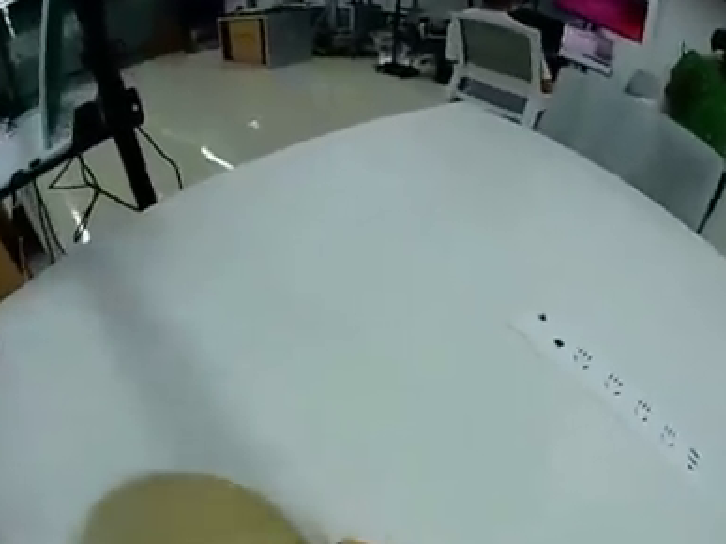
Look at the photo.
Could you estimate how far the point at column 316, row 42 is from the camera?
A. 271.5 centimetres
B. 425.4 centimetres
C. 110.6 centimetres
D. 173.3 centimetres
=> B
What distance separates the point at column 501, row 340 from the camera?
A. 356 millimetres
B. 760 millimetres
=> A
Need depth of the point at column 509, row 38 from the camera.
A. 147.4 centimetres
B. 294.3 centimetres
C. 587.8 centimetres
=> A
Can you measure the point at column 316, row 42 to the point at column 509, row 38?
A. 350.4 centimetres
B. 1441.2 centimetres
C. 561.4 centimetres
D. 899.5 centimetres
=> A
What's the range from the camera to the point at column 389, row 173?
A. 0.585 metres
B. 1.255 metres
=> A
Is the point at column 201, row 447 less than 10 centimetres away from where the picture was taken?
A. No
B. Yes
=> A
